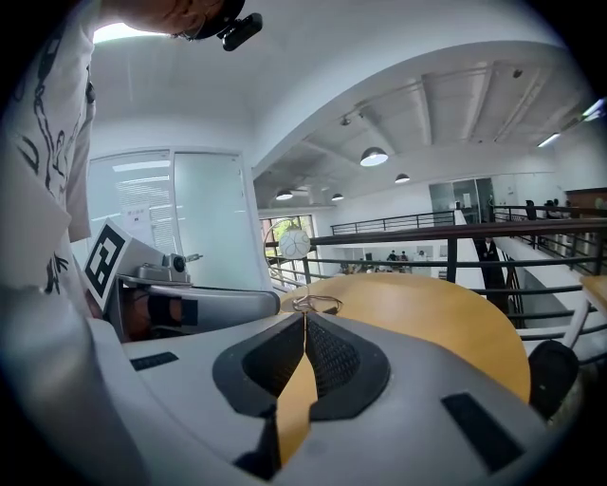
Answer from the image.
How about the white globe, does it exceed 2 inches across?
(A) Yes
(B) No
A
